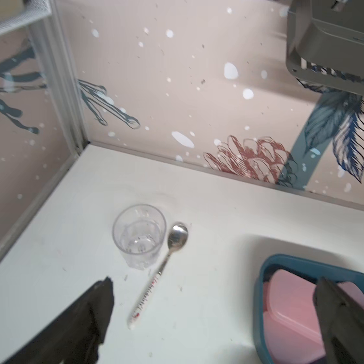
the spoon near x=162, y=267 left-right relation to gripper = left
gripper advance to level with the spoon near x=162, y=267 = 217 mm
